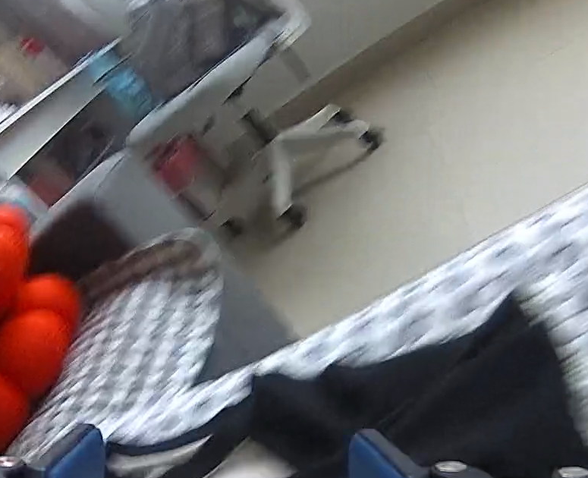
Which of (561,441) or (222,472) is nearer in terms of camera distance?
(561,441)

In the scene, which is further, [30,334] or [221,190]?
[221,190]

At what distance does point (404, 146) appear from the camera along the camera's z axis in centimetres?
152.6

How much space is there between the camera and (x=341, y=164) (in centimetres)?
168.9

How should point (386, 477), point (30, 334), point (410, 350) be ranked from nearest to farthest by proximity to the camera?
point (386, 477) < point (410, 350) < point (30, 334)

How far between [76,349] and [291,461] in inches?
21.23

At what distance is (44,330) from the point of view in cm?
69.7

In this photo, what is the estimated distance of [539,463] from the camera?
0.656 feet

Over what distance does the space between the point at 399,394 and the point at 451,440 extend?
50mm

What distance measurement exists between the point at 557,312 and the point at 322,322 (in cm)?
90.5

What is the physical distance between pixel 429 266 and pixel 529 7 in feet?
3.87

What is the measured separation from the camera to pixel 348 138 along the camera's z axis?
1.65 metres

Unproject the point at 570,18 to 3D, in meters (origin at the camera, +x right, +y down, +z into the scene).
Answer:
(0.839, -0.672, 1.460)

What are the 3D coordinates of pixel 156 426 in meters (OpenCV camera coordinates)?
(-0.107, 0.147, 0.419)

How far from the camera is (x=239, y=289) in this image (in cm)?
102.2

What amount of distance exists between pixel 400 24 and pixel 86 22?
1.21m

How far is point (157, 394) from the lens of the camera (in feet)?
2.00

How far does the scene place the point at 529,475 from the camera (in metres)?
0.20

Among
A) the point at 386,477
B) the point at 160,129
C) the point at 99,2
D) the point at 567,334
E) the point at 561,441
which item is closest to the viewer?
the point at 386,477

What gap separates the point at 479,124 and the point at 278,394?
1192 millimetres

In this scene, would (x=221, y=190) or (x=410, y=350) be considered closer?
(x=410, y=350)

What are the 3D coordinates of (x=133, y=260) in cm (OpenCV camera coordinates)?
(-24.1, 3.1, 82.9)

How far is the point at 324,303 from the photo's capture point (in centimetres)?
121.1
